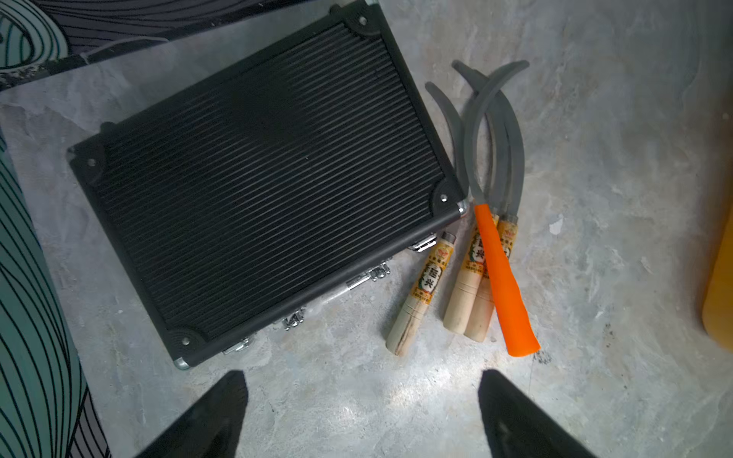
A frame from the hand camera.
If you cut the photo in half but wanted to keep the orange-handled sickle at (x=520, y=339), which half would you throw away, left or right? left
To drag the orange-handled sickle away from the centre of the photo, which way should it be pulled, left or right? right
